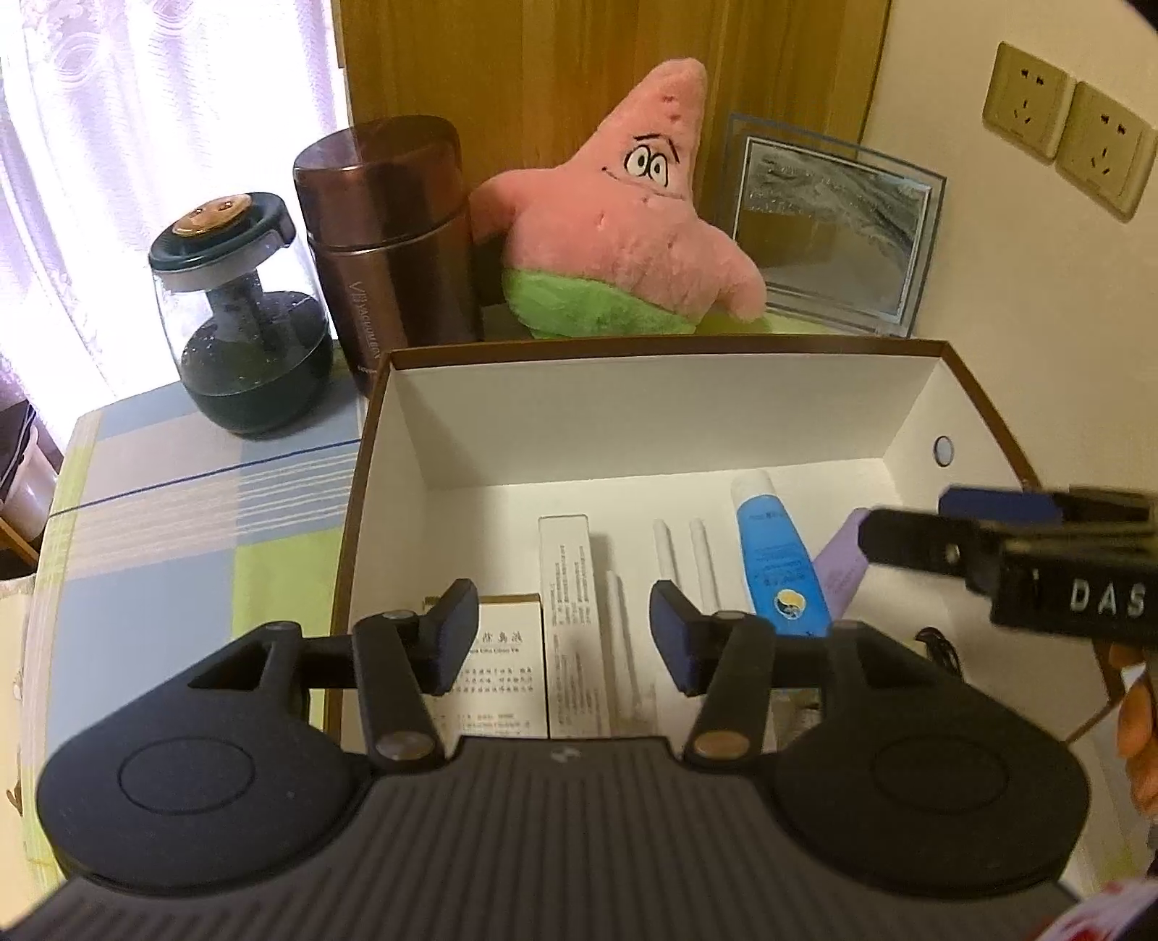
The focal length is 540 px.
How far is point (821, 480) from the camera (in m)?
0.35
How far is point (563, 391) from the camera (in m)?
0.29
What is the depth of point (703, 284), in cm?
36.4
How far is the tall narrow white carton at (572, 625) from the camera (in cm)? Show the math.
True span ≈ 2.7 cm
Edges: (544, 627), (600, 624)
Span in pixels = sqrt((600 - 544)^2 + (627 - 624)^2) = 56 px
Depth = focal length * true span / span in pixels = 540 * 2.7 / 56 = 26.0 cm
